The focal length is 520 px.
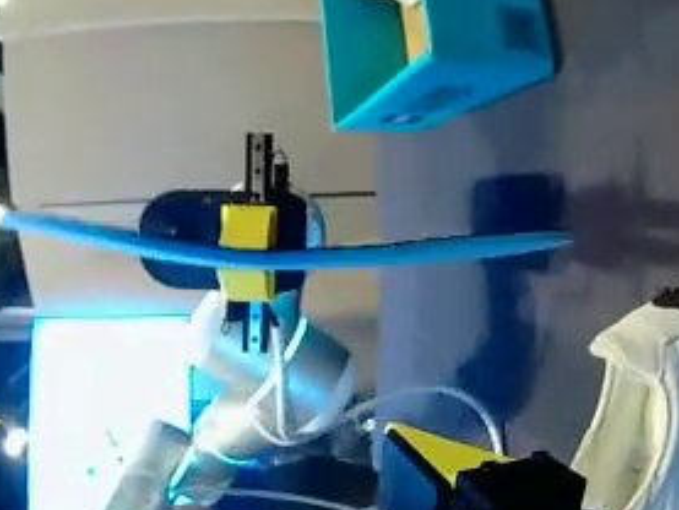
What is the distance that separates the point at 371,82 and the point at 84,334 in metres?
1.608

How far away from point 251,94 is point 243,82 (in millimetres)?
55

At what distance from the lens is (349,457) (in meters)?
2.376

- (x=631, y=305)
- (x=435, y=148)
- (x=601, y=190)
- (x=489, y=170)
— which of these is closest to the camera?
(x=631, y=305)

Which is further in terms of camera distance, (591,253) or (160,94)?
(160,94)

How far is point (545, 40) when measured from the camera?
0.447 metres

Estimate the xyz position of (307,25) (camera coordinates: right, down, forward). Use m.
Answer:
(-0.084, -0.858, 1.815)

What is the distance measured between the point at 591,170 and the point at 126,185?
5.822 feet

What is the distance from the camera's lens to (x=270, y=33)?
1790 mm

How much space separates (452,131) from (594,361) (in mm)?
377

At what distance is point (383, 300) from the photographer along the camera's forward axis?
39.98 inches

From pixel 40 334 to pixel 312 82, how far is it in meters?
1.474

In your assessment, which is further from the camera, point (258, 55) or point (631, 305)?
point (258, 55)

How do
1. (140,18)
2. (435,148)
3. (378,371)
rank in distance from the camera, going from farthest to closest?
1. (140,18)
2. (378,371)
3. (435,148)

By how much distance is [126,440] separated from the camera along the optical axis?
1753 millimetres

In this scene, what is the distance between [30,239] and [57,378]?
1.927ft

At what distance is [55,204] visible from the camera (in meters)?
1.797

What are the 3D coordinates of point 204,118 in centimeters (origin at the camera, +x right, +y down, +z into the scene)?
(-49.2, -51.4, 184.2)

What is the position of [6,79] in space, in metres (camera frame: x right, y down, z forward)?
(-1.235, -0.688, 1.585)

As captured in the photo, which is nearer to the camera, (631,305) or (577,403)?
(631,305)

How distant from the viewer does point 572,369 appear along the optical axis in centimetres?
46.3

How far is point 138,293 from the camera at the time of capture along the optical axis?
1.994 meters

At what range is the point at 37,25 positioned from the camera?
5.011 feet
